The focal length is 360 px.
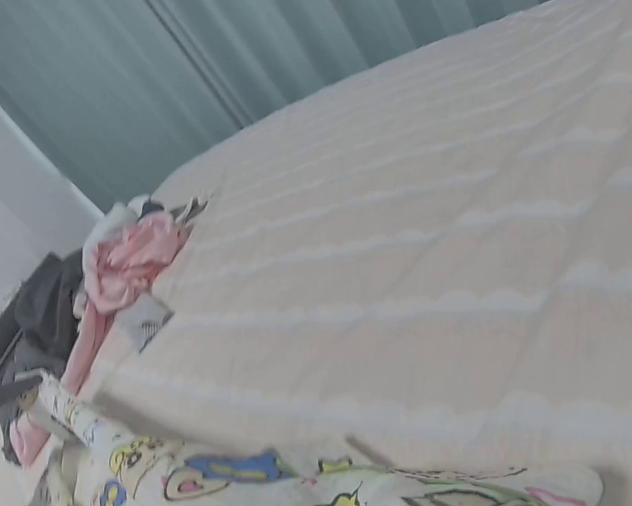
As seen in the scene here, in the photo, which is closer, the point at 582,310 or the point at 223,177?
the point at 582,310

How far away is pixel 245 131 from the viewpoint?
1244mm

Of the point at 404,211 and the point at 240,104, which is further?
the point at 240,104

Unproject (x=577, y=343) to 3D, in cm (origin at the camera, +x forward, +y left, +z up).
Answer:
(13.6, -12.2, -3.8)

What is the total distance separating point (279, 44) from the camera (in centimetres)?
129.5

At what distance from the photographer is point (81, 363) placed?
0.508m

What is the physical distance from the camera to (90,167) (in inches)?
82.76

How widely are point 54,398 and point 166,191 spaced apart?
1056mm

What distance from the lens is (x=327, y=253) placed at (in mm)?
337

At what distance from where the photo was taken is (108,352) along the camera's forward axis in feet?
1.662

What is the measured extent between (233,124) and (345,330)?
61.34 inches

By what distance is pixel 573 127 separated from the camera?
0.250 meters

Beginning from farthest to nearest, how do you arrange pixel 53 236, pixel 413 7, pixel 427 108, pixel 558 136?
pixel 53 236 → pixel 413 7 → pixel 427 108 → pixel 558 136

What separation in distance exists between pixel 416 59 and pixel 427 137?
506 mm

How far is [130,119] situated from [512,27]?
69.84 inches

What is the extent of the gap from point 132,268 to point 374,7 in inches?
43.11

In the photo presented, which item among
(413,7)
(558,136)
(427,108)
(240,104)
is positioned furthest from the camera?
(240,104)

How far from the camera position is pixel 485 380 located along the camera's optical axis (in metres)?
0.150

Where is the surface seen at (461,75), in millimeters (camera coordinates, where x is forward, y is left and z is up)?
(535, -226, 296)

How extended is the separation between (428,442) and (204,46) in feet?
5.385

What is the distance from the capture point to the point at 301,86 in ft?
4.555

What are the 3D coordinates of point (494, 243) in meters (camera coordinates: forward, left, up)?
(0.219, -0.116, 0.009)

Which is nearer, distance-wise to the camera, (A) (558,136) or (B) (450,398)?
(B) (450,398)
